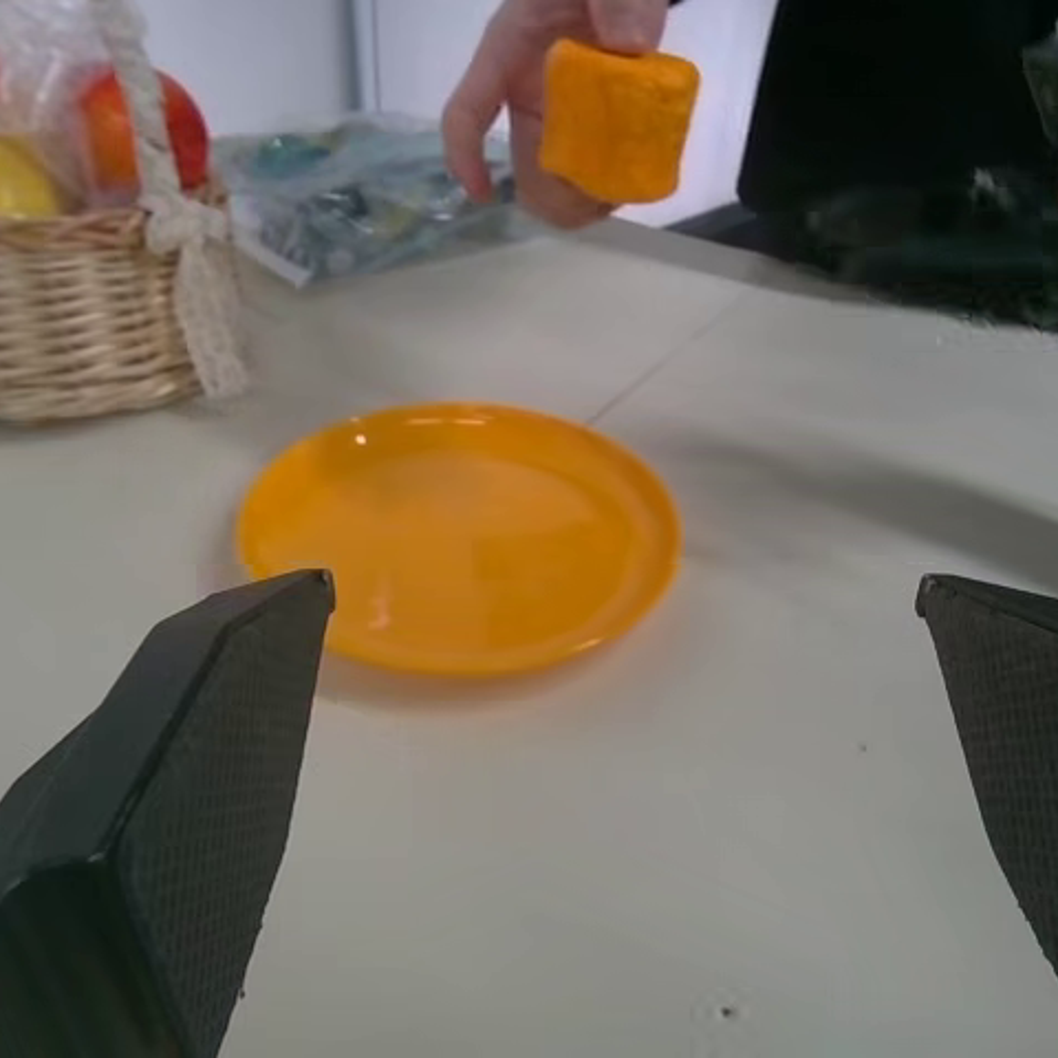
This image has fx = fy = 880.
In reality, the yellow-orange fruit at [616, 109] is 55mm wide.
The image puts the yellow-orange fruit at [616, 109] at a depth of 327mm.
